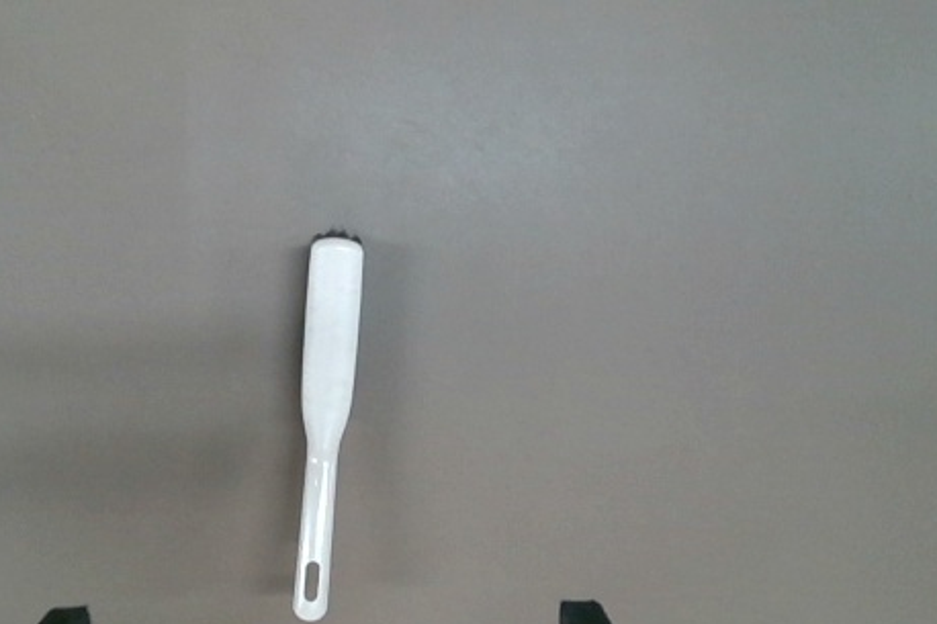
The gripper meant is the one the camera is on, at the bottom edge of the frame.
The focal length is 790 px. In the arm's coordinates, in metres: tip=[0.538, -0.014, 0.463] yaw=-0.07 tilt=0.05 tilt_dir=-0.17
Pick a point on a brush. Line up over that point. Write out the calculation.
Brush: pixel (332, 348)
Where the gripper would land: (332, 341)
Gap right in the image ≈ 0.000 m
Gap up in the image ≈ -0.005 m
Image right, in the arm's axes = (cos(yaw), sin(yaw)) = (cos(-0.07), sin(-0.07)) = (0.998, -0.070)
Image up, in the arm's axes = (-sin(yaw), cos(yaw)) = (0.070, 0.998)
Move = gap right × image right + gap up × image up = 0.000 × (0.998, -0.070) + (-0.005) × (0.070, 0.998) = (0.000, -0.005) m
Goal = tip + move = (0.538, -0.014) + (0.000, -0.005) = (0.538, -0.019) m
Length of the move = √(0.000² + (-0.005)²) = 0.005 m
Lined up already (within 0.02 m)? 0.005 < 0.02, so yes
